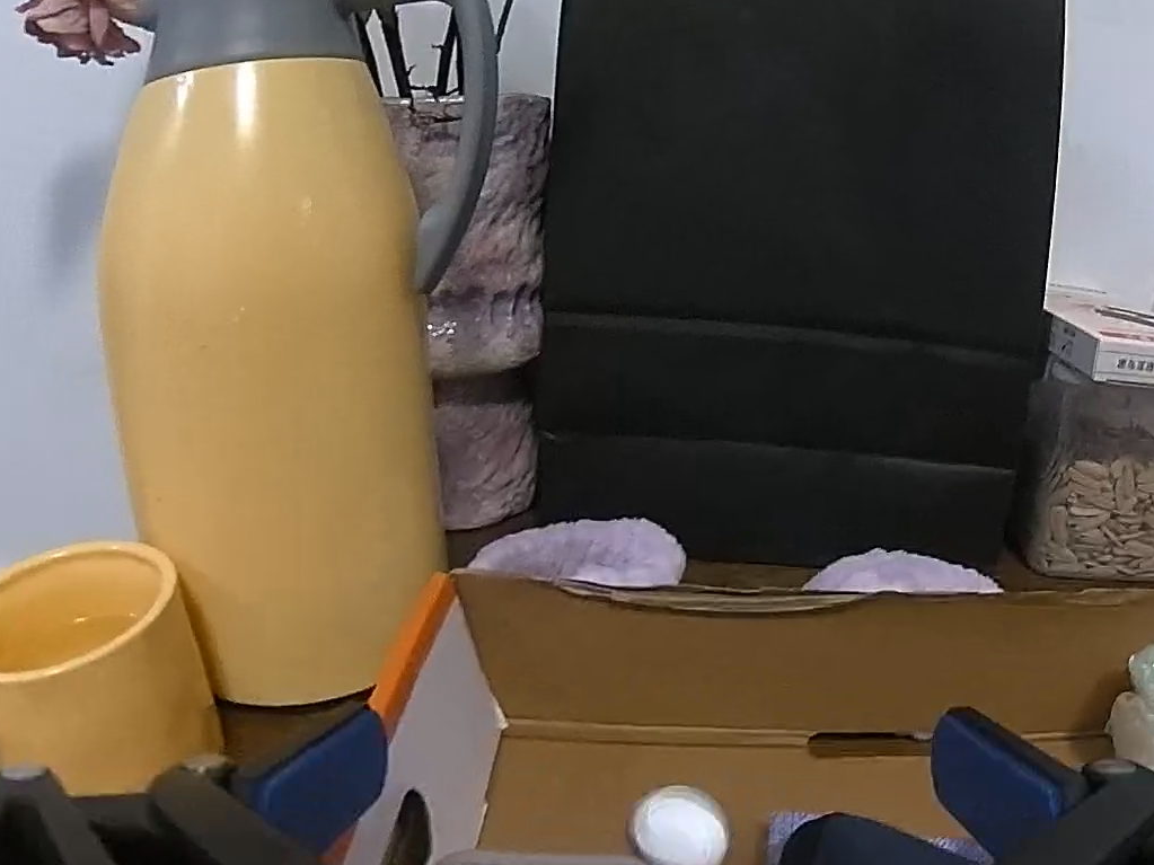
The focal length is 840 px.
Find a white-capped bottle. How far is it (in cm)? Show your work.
Position in the image: (680, 830)
Endpoints: (628, 832), (730, 832)
Size in pixels = 730 - 628 = 102 px
Physical size ~ 3.2 cm
Depth = focal length * physical size / size in pixels = 840 * 3.2 / 102 = 26.4 cm
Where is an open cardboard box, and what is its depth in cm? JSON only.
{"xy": [774, 661], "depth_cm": 29.5}
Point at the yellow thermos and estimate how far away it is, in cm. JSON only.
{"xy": [266, 334], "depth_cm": 26.3}
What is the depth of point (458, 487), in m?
0.455
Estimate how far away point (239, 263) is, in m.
0.251
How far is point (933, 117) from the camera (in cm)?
35.6
